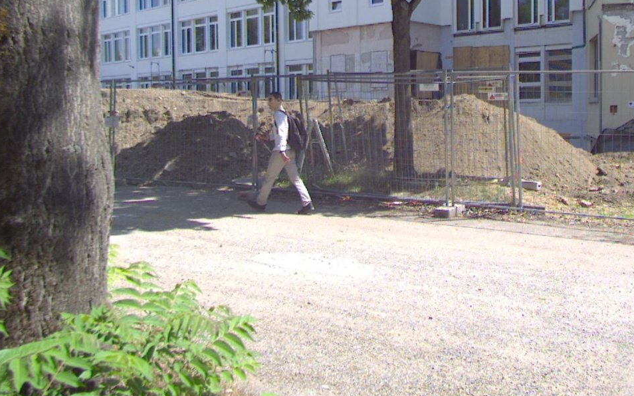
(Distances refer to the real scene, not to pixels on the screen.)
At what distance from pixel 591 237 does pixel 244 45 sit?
43.5m

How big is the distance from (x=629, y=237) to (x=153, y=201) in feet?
23.1

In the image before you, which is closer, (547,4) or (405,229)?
(405,229)

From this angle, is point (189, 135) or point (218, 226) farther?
point (189, 135)

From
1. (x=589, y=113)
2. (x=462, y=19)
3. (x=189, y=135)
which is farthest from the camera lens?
(x=462, y=19)

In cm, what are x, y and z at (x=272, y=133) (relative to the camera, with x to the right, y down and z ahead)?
(-64, -92, 976)

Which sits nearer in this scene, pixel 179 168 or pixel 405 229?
pixel 405 229

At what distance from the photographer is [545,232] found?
8.13 meters

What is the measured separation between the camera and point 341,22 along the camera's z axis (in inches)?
1451

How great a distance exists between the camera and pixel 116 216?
31.2 feet

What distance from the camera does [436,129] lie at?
47.8ft

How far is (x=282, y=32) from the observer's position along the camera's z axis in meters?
45.4

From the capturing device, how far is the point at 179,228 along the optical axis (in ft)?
27.5

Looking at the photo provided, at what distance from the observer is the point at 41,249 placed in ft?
24.3

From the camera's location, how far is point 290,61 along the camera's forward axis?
4528 centimetres

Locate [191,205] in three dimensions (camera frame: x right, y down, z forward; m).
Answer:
(-1.91, 0.10, 10.29)

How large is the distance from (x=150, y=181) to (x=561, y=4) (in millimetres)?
32626

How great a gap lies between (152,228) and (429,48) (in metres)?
29.8

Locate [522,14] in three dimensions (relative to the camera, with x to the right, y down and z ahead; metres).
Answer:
(13.03, -11.15, 40.16)

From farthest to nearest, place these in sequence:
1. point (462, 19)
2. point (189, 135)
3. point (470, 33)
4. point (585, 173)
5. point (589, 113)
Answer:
point (462, 19)
point (470, 33)
point (589, 113)
point (189, 135)
point (585, 173)

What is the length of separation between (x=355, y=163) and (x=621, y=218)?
4762 millimetres

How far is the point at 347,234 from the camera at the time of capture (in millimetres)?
8101

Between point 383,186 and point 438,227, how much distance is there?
2.45 meters
